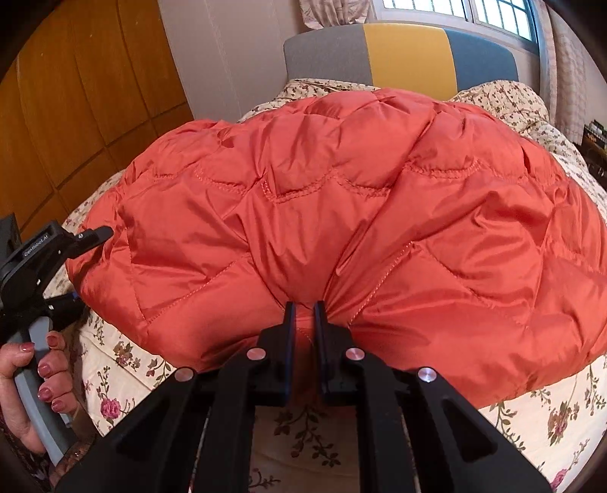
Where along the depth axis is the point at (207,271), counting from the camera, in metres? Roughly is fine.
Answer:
0.12 metres.
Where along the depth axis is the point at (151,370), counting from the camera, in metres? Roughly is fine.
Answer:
0.11 metres.
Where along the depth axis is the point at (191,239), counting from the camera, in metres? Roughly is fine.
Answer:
0.12 metres.
